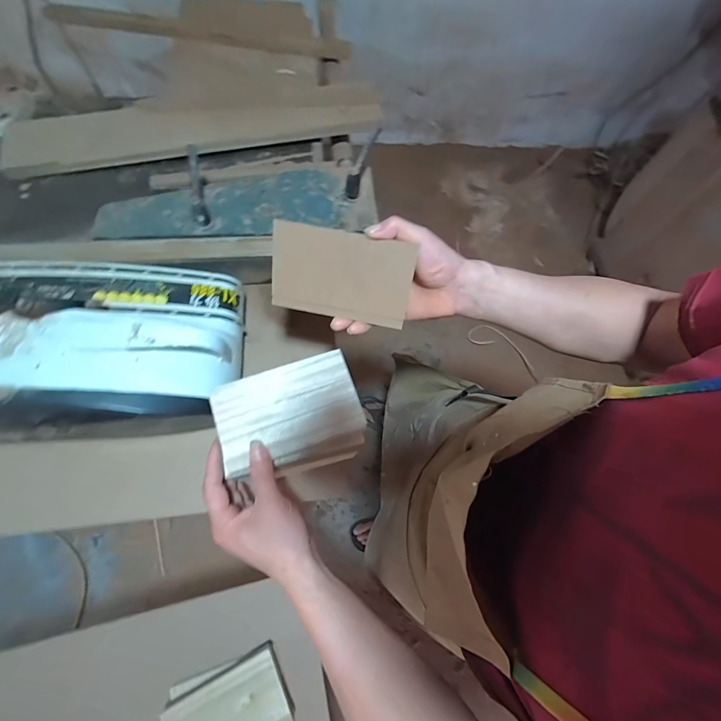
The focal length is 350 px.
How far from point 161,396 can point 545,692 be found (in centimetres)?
46.0

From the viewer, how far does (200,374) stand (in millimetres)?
483

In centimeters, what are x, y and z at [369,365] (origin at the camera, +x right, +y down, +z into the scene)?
(4.1, 2.0, 152.6)

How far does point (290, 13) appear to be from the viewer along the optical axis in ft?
3.600

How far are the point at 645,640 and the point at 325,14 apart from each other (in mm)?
1672

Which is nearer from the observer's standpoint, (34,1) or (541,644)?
(541,644)

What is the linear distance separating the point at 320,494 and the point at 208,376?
3.183ft

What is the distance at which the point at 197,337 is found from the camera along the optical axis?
1.535 feet

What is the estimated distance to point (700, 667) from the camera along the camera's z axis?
0.464 feet

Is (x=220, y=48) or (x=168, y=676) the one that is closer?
(x=168, y=676)

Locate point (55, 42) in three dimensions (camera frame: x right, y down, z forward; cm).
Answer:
(-136.0, -142.0, 156.1)

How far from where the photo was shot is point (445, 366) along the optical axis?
5.074ft

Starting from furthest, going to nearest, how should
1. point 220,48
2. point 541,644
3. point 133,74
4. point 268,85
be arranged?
point 133,74 → point 220,48 → point 268,85 → point 541,644

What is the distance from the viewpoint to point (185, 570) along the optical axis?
46.76 inches

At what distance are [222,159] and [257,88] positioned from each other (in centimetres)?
20.5

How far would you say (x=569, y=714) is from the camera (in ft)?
0.594

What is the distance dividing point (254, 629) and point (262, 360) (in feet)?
1.642

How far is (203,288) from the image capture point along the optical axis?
553 millimetres

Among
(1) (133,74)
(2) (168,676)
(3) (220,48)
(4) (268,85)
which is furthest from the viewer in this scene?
(1) (133,74)

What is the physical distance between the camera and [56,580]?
1.250m

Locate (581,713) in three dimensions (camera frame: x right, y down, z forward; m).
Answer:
(0.112, 0.179, 0.177)

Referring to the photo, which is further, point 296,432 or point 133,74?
point 133,74

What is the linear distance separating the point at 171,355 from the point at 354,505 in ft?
3.452
